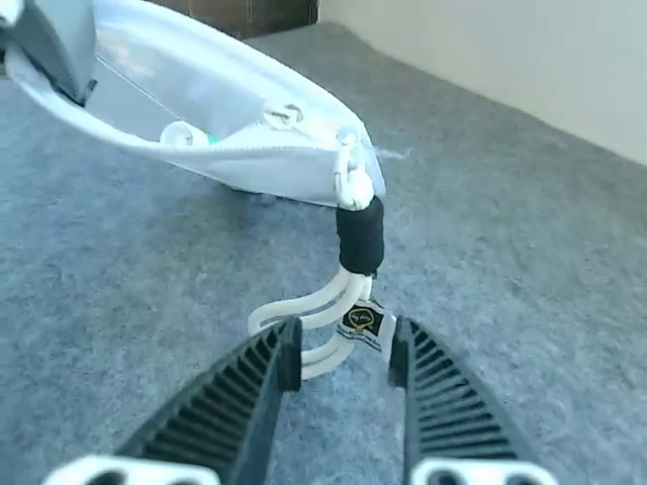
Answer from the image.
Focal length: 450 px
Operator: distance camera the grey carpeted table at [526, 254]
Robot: 30.5 centimeters
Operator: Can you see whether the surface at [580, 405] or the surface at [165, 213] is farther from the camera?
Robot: the surface at [165, 213]
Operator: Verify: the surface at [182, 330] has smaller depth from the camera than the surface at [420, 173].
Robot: yes
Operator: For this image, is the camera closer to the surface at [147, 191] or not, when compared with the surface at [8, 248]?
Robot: no
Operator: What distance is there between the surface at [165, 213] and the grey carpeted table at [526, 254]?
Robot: 24.7 centimeters
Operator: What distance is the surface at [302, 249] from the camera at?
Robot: 29.7 centimeters
